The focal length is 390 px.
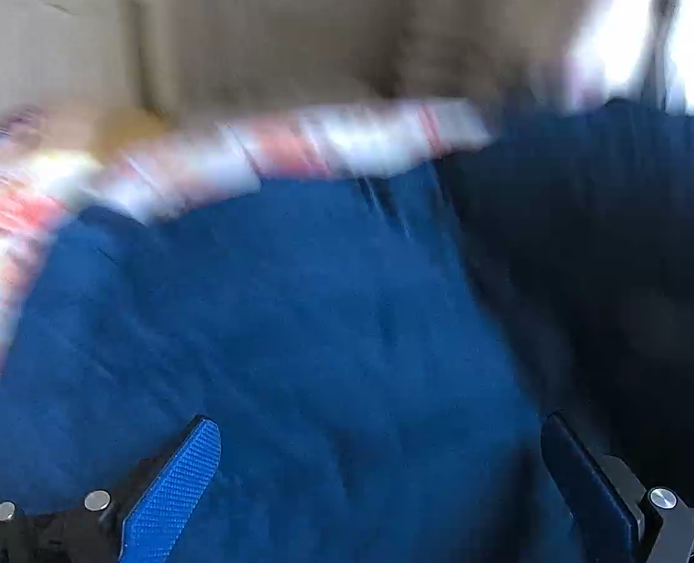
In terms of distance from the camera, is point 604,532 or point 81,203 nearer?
point 604,532

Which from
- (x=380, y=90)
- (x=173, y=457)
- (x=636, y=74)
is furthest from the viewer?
(x=380, y=90)

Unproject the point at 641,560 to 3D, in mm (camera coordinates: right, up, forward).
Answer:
(54, -52, 42)

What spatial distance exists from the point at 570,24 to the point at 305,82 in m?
0.751

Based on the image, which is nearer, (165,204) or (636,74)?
(165,204)

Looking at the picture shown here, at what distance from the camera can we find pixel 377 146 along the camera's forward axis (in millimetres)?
385

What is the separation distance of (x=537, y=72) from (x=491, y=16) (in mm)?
332

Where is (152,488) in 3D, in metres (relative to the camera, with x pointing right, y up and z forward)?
(-0.046, -0.046, 0.071)

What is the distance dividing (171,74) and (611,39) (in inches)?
40.36

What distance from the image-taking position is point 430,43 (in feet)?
2.550

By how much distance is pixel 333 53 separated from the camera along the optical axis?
1011mm

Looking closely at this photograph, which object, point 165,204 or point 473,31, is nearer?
point 165,204

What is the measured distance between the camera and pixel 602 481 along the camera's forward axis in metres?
0.067

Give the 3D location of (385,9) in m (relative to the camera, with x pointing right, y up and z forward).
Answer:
(0.093, 0.814, 0.941)

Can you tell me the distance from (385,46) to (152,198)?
39.57 inches

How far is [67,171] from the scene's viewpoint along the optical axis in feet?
1.203

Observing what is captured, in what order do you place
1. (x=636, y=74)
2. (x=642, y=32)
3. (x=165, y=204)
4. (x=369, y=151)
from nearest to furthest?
(x=165, y=204) < (x=369, y=151) < (x=642, y=32) < (x=636, y=74)

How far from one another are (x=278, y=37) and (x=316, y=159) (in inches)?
32.88

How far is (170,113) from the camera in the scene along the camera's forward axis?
0.925 meters

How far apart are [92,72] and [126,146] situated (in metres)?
0.334

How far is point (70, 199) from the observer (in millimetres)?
325

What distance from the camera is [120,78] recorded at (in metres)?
0.831

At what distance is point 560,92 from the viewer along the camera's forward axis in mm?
490
